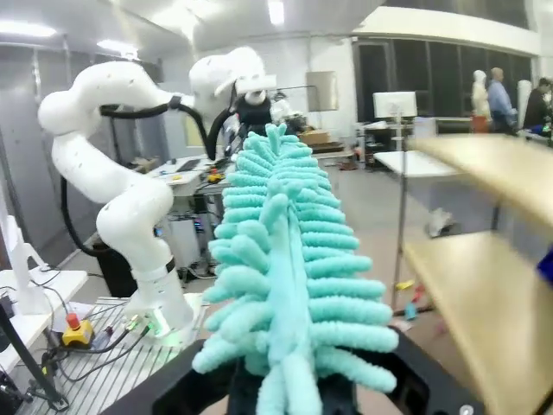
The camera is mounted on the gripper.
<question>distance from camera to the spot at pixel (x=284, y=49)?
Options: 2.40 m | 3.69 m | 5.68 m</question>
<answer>5.68 m</answer>
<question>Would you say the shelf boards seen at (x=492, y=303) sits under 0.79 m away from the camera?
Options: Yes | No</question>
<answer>Yes</answer>
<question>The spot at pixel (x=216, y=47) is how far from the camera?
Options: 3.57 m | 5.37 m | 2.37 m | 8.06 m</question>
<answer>5.37 m</answer>
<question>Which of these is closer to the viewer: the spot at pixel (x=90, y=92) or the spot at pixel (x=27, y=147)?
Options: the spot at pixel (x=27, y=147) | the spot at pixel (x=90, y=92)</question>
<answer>the spot at pixel (x=90, y=92)</answer>
